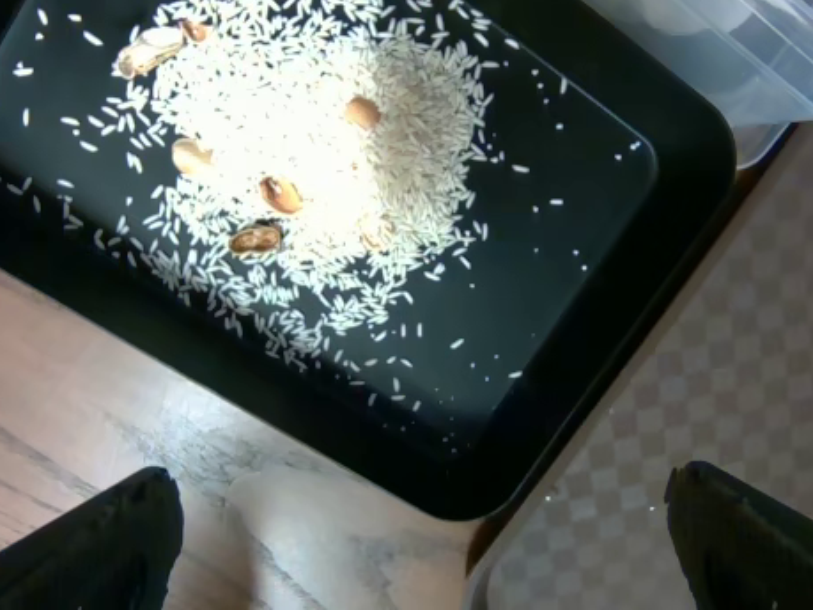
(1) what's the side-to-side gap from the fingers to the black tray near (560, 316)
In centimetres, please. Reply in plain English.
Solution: Estimate: 6.3 cm right.
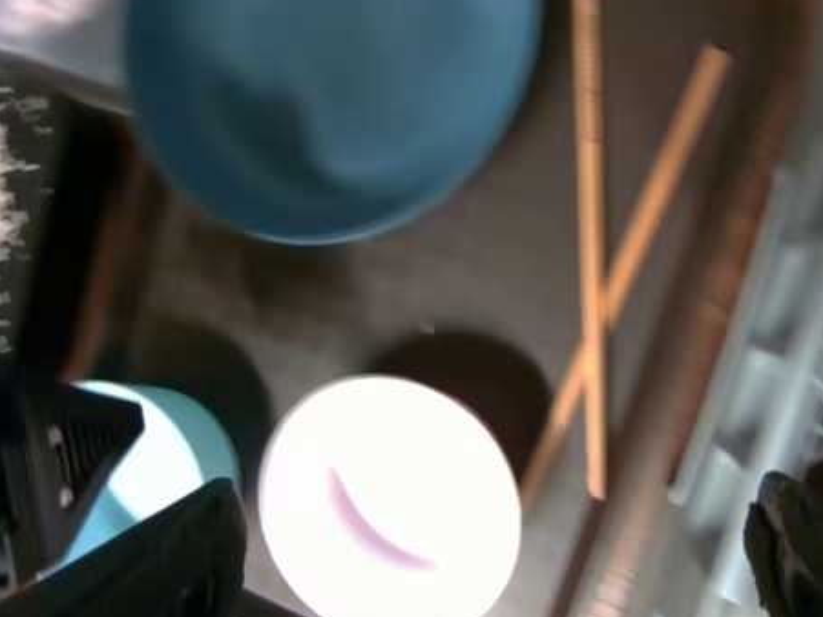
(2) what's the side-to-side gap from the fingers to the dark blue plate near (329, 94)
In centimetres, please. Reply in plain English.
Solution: Estimate: 8.5 cm left.
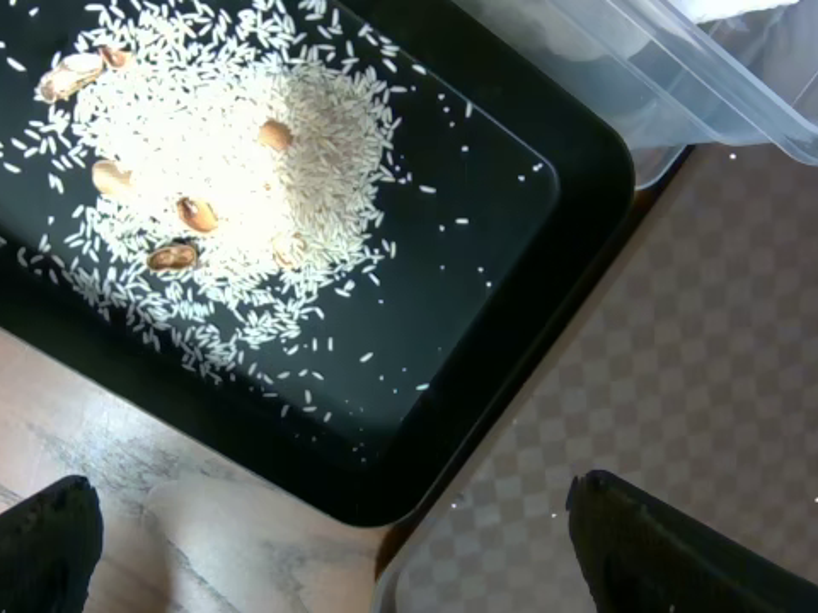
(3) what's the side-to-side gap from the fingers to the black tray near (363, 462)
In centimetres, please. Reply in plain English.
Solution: Estimate: 1.6 cm right.
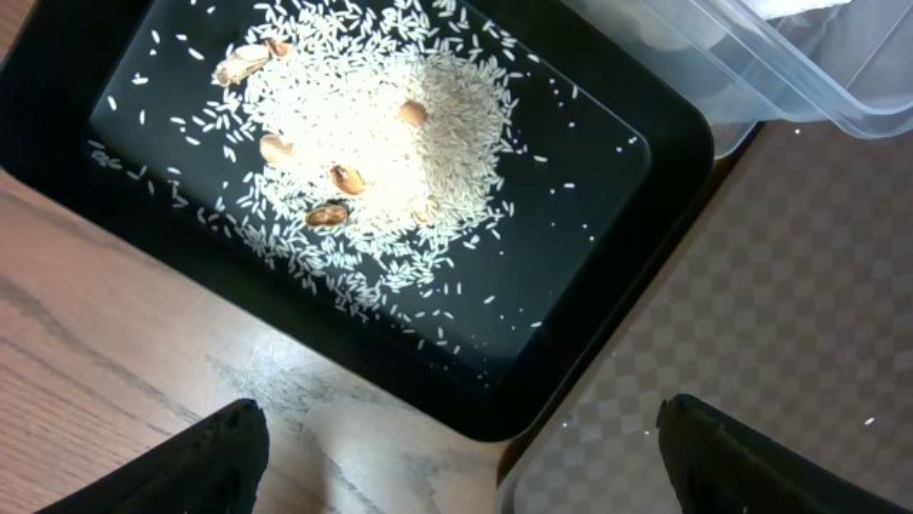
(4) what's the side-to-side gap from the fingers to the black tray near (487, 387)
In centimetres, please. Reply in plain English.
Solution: Estimate: 1.6 cm right.
